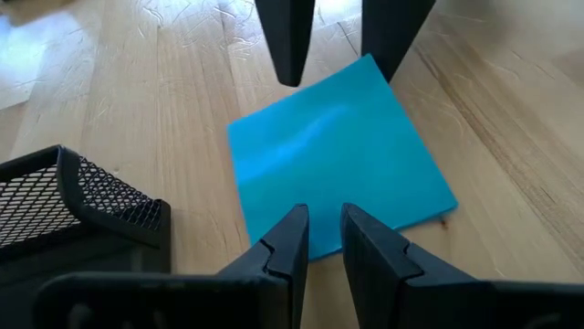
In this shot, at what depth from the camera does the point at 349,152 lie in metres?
0.126

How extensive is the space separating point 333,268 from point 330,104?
0.242 ft

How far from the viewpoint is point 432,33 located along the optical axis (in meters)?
0.148

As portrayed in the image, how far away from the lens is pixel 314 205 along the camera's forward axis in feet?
0.395

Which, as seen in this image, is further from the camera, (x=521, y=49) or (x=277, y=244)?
(x=521, y=49)

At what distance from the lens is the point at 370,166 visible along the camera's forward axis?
122mm

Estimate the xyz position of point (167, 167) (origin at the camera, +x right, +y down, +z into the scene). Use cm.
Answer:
(-6.2, 0.0, 14.5)

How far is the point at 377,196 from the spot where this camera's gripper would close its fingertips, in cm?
2.5

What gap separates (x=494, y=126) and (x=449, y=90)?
0.024m

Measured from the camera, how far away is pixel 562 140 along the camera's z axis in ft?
0.358

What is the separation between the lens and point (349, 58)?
0.504ft

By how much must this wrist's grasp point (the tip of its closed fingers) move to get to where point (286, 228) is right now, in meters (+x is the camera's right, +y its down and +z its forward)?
(-0.012, -0.002, -0.027)

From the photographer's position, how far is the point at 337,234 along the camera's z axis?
11.3 centimetres

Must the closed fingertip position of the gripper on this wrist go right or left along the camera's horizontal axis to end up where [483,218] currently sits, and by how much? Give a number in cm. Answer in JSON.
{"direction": "right", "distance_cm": 5.6}

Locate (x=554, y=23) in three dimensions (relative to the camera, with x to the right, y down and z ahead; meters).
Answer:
(0.119, -0.066, 0.134)

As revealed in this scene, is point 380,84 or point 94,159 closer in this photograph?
point 380,84

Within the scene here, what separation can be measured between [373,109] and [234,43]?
0.099 m

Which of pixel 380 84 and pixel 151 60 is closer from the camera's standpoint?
pixel 380 84

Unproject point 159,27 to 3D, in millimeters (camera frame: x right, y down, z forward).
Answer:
(-94, -97, 204)

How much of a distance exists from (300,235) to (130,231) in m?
0.073

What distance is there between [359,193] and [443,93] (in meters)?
0.060

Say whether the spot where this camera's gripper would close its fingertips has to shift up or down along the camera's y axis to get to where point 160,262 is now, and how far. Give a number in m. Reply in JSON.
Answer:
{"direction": "down", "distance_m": 0.019}

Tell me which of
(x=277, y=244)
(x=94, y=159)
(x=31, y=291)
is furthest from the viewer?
(x=94, y=159)

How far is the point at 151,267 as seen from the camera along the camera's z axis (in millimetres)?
119

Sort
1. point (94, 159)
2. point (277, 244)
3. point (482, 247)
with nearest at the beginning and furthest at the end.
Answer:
1. point (277, 244)
2. point (482, 247)
3. point (94, 159)

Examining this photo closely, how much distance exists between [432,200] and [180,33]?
18.4 centimetres

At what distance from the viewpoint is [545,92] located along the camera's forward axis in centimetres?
11.9
